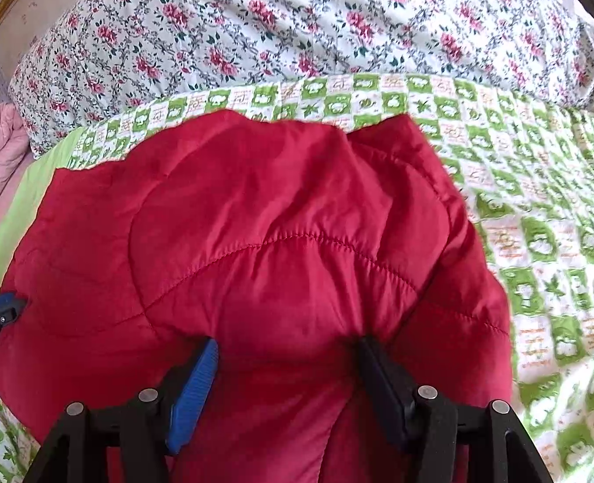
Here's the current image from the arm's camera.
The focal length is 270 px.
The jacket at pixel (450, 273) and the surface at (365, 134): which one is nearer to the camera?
the jacket at pixel (450, 273)

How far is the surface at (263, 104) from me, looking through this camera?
approximately 38.8 centimetres

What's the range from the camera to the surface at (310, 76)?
approximately 39.3 centimetres

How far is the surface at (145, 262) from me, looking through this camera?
approximately 11.5 centimetres

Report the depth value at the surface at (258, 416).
approximately 8.2 centimetres

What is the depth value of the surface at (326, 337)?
approximately 9.9 centimetres

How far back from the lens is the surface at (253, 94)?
approximately 39.0 centimetres

